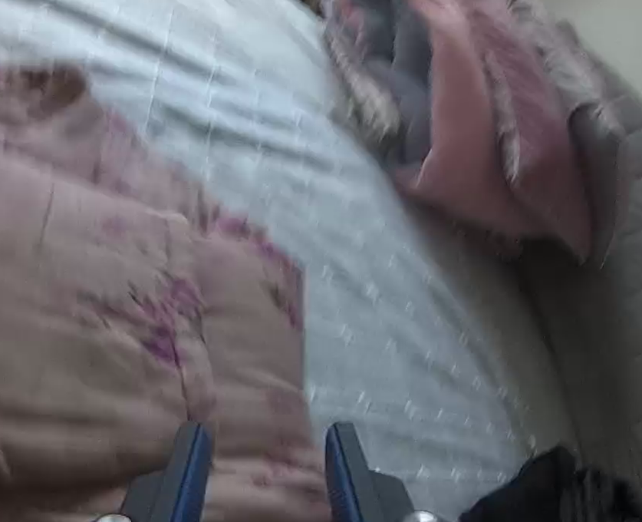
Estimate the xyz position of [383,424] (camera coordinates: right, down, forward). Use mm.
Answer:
(53, 131, 367)

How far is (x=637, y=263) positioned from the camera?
0.963 metres

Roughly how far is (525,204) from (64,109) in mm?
829

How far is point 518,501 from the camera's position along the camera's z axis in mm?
402

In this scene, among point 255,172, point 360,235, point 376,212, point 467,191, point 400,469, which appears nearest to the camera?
point 400,469

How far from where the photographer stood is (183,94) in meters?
0.434

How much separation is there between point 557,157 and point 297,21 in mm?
667

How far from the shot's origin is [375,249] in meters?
0.551

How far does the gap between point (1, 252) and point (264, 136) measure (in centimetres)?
39.1

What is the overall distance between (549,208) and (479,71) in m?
0.270

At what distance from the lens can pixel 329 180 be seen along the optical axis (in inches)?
22.49

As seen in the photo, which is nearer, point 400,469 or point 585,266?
point 400,469

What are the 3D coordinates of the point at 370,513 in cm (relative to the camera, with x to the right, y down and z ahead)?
(1.1, 4.8, 8.2)

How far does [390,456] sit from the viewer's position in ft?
1.148

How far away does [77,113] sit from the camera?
0.883ft

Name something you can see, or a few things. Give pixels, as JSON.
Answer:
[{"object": "dark garment", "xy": [577, 521]}]

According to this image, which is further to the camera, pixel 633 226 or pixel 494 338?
pixel 633 226

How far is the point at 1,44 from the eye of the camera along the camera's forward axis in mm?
284
